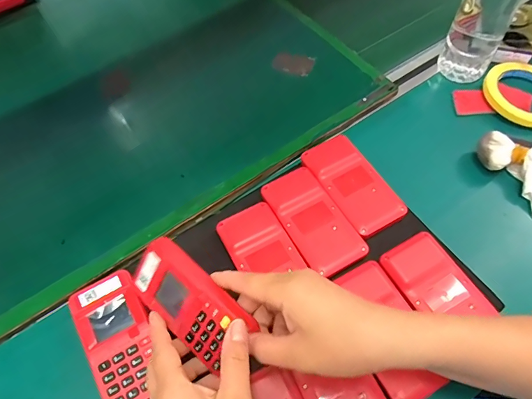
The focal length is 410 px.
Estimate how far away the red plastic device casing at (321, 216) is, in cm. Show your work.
Endpoints: (284, 175), (346, 267)
Actual span ≈ 11.6 cm
Span in the image = sqrt((346 - 284)^2 + (267 - 175)^2) = 111 px
Depth = focal length * actual span / span in the image = 410 * 11.6 / 111 = 42.8 cm
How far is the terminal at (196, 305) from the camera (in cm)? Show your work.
Endpoints: (156, 238), (254, 332)
Actual span ≈ 11.6 cm
Span in the image = sqrt((254 - 156)^2 + (332 - 238)^2) = 136 px
Depth = focal length * actual span / span in the image = 410 * 11.6 / 136 = 35.0 cm
